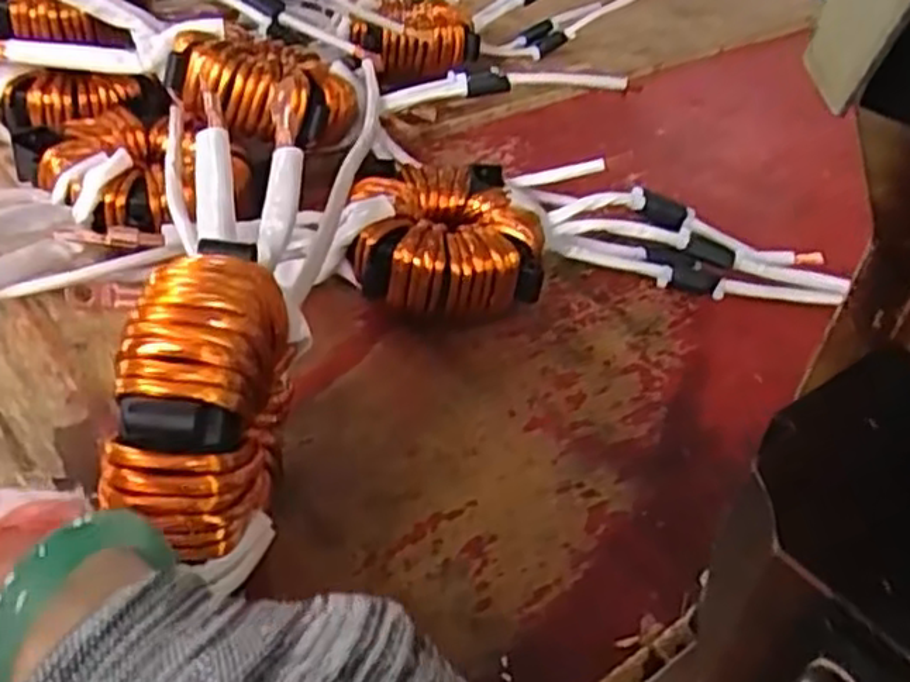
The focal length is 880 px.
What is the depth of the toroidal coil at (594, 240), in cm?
56.7
